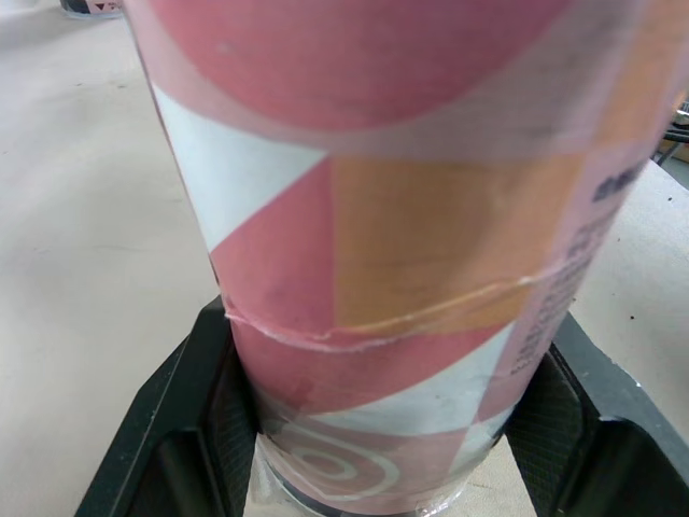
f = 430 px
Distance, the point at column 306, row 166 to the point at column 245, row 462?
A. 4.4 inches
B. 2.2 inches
B
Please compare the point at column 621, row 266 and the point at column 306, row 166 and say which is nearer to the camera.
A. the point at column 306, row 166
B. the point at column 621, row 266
A
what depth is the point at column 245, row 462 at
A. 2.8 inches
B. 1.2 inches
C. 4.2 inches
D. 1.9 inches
A
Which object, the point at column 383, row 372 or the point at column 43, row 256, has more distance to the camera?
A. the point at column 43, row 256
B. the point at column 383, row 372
A
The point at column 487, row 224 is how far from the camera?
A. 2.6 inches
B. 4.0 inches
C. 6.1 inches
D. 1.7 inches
D
